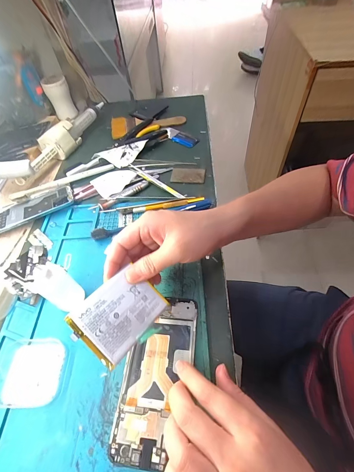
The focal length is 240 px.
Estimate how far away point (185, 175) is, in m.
0.434
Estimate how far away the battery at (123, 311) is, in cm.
24.0
